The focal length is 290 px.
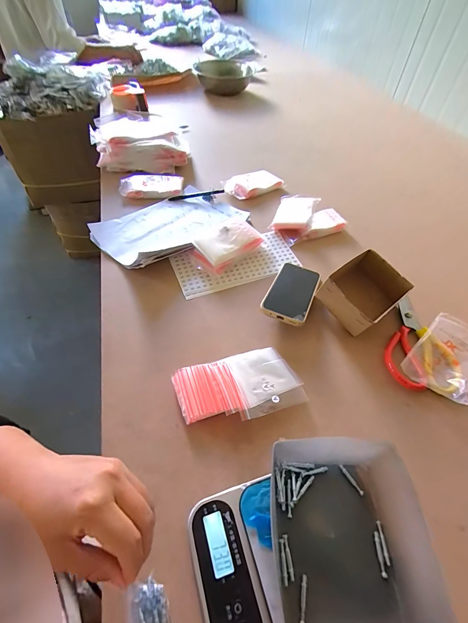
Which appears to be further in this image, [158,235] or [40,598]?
[158,235]

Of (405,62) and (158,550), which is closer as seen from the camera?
(158,550)

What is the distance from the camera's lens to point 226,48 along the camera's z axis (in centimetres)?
166.8

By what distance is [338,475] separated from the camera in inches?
13.03

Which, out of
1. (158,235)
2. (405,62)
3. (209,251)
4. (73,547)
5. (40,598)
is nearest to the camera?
(73,547)

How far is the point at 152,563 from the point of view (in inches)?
12.13

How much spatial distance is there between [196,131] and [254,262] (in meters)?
0.734

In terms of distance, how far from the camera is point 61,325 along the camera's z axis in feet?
4.614

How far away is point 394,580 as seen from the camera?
0.895 feet

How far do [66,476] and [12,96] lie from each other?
1.336m

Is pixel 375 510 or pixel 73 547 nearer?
pixel 73 547

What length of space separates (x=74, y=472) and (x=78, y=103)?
135.3 centimetres

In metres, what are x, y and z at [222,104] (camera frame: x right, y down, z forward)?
(-0.043, -0.803, 1.135)

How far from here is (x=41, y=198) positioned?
1.302m

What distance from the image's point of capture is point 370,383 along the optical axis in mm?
443

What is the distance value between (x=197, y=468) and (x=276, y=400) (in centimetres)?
13.3

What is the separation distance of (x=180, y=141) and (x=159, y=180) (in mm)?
204

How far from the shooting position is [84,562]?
22.8 cm

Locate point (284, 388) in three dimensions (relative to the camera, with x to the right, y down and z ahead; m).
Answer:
(0.071, 0.110, 0.415)

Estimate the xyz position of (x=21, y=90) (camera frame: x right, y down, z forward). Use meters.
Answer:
(-0.782, -0.814, 1.074)

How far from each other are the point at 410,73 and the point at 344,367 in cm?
132.8

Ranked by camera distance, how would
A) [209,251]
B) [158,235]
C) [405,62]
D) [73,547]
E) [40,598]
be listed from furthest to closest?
[405,62]
[158,235]
[209,251]
[40,598]
[73,547]

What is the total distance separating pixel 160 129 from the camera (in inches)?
40.93
